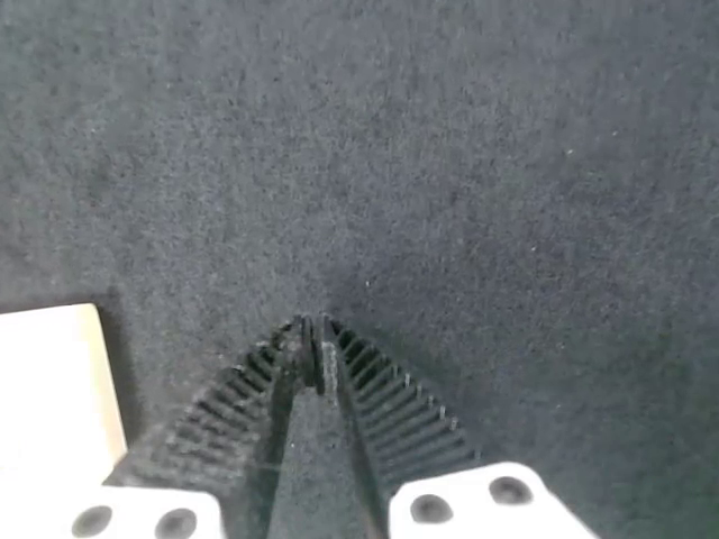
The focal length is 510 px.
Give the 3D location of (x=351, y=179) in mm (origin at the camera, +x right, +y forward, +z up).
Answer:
(0, 128, 21)

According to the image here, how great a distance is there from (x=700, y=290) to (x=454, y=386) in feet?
0.22

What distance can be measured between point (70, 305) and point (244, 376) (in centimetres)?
5.7

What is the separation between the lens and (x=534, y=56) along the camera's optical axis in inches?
4.88

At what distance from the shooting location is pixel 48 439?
0.439 feet

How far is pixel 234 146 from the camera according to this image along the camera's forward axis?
0.416 ft

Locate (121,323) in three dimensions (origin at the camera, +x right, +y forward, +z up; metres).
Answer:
(-0.060, 0.133, -0.016)

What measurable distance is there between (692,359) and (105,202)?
156mm

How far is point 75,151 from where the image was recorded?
127 mm

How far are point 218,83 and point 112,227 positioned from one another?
0.147ft

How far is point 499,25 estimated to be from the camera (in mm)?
123

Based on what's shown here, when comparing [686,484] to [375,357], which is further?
[686,484]

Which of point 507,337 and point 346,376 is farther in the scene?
point 507,337

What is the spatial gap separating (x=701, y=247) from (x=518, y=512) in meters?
0.09

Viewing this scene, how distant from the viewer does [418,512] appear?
0.249 feet

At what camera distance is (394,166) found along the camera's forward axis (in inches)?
5.01

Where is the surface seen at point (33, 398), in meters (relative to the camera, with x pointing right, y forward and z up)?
(-0.083, 0.133, -0.035)

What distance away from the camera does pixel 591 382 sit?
13.4 centimetres

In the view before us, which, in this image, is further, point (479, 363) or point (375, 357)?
point (479, 363)

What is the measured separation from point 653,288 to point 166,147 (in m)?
0.13

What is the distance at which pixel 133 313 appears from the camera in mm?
132
